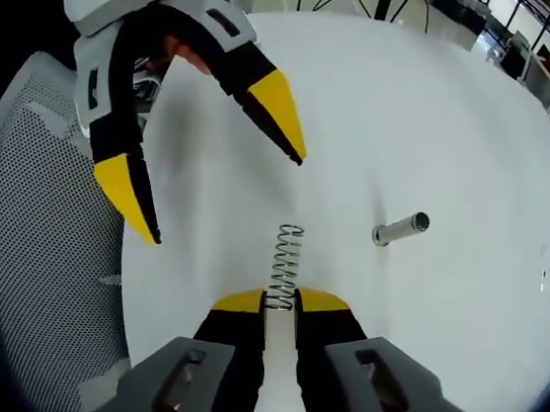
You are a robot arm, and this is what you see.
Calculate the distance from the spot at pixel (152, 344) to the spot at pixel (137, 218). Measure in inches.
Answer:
5.3
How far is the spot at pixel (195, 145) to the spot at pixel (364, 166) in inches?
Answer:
6.1
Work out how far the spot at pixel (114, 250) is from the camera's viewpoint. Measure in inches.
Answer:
7.1
